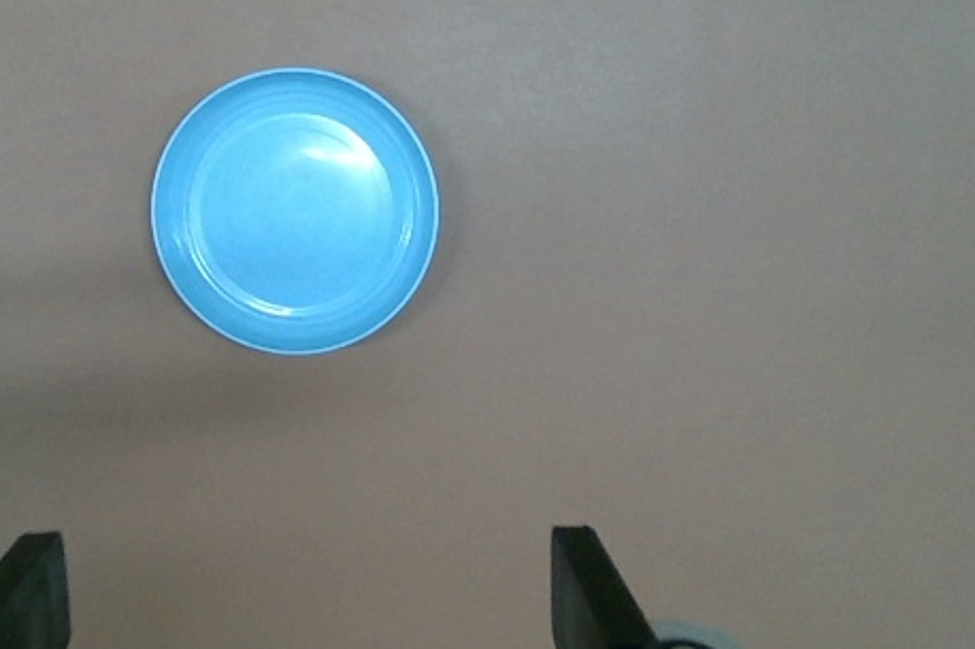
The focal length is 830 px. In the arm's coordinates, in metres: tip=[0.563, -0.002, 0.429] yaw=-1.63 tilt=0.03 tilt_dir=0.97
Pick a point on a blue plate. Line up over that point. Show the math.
Blue plate: at (292, 198)
Where the gripper would land: (361, 264)
Gap right in the picture ≈ -0.048 m
Gap up in the picture ≈ 0.047 m
Picture right, in the arm's axes = (cos(yaw), sin(yaw)) = (cos(-1.63), sin(-1.63)) = (-0.059, -0.998)
Picture up, in the arm's axes = (-sin(yaw), cos(yaw)) = (0.998, -0.059)
Move = gap right × picture right + gap up × picture up = -0.048 × (-0.059, -0.998) + 0.047 × (0.998, -0.059) = (0.050, 0.045) m
Target = tip + move = (0.563, -0.002) + (0.050, 0.045) = (0.613, 0.043) m
Length of the move = √(0.050² + 0.045²) = 0.067 m
Lined up already (within 0.02 m)? 0.067 ≥ 0.02, so no
